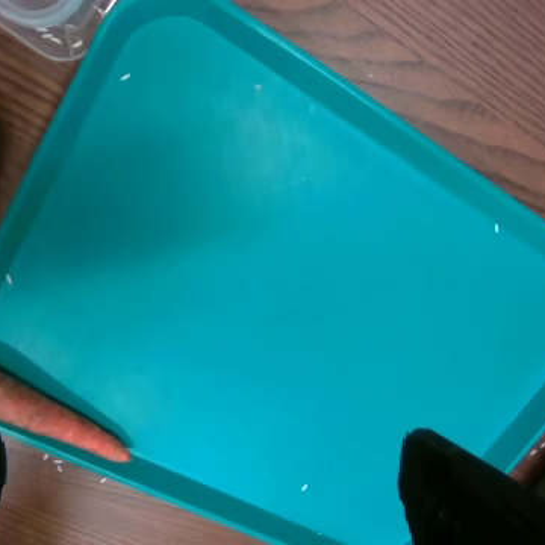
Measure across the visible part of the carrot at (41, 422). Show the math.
Real span ~ 2.3 cm
Edges: (36, 434), (52, 401)
Apparent span = sqrt((52 - 36)**2 + (434 - 401)**2) = 37 px
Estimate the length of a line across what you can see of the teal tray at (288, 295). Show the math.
Real span ~ 29.9 cm
Edges: (153, 492), (401, 122)
Apparent span = sqrt((401 - 153)**2 + (492 - 122)**2) = 445 px
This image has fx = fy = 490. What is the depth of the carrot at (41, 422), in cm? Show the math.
Distance from the camera = focal length * real span / apparent span = 490 * 2.3 / 37 = 30.5 cm
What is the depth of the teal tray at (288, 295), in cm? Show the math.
Distance from the camera = focal length * real span / apparent span = 490 * 29.9 / 445 = 32.9 cm
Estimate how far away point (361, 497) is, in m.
0.391
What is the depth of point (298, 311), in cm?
33.5
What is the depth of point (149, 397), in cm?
34.6
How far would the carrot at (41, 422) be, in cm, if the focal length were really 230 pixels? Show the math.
Distance from the camera = focal length * real span / apparent span = 230 * 2.3 / 37 = 14.3 cm
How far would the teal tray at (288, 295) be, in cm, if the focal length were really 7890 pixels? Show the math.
Distance from the camera = focal length * real span / apparent span = 7890 * 29.9 / 445 = 530.1 cm
